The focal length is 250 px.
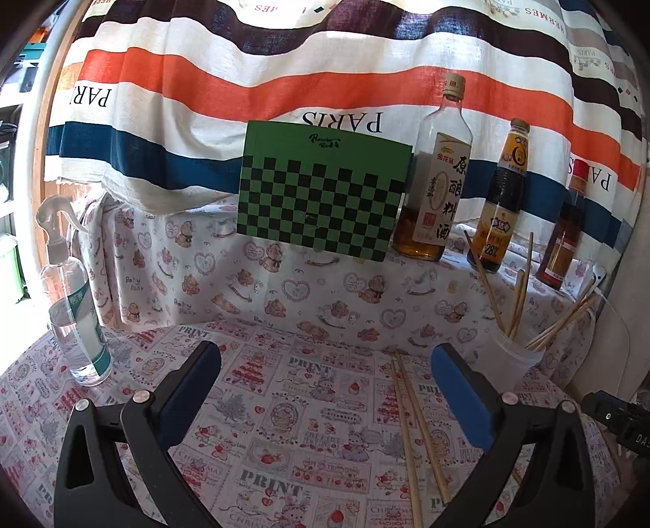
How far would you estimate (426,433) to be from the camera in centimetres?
21.7

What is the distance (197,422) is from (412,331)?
0.29 m

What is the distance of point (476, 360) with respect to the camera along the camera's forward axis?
0.34 m

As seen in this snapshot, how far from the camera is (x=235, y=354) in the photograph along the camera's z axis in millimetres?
292

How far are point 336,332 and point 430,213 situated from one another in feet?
0.66

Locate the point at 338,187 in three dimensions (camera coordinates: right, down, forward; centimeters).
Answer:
(1.5, -8.5, 24.3)

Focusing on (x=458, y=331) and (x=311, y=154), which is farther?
(x=458, y=331)

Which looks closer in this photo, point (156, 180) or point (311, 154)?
point (311, 154)

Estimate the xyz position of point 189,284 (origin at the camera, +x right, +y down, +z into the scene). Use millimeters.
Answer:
(-194, 19, 323)

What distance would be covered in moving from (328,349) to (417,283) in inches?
5.97

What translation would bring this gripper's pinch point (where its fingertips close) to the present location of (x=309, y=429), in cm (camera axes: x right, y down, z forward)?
(-1.4, 12.4, 8.5)

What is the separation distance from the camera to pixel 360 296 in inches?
12.21

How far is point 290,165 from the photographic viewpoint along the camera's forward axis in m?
0.24

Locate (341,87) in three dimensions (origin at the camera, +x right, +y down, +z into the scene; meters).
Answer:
(0.025, -0.263, 0.286)

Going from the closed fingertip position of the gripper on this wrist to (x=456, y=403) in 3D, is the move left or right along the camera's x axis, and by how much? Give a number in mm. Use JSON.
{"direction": "right", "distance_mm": 52}

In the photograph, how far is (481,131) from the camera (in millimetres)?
271

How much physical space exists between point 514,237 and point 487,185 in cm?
9.4

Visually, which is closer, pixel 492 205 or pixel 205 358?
pixel 205 358

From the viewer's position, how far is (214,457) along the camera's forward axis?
16.1 centimetres

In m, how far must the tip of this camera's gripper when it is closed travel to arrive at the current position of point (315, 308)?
0.19

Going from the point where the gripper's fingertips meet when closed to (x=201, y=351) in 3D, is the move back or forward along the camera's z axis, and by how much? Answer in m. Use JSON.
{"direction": "back", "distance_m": 0.038}

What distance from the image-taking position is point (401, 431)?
22.4 centimetres

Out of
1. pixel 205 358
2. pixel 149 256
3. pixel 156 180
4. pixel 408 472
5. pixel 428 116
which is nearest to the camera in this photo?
pixel 205 358

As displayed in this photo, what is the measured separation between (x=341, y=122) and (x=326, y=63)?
0.10m

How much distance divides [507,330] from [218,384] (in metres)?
0.35

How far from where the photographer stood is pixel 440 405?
0.26m

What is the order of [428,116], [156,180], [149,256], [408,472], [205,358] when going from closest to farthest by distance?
[205,358] < [408,472] < [428,116] < [156,180] < [149,256]
